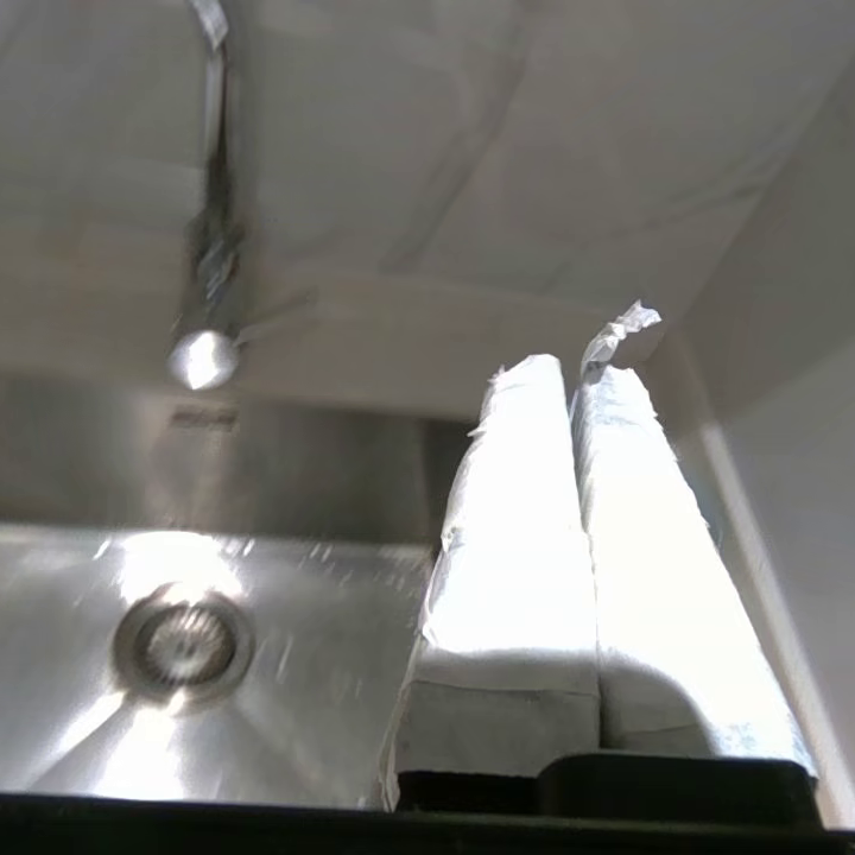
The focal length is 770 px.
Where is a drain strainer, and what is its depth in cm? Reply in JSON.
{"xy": [183, 645], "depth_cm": 68.0}
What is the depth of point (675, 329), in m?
0.710
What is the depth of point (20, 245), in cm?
57.5
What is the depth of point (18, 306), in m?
0.574
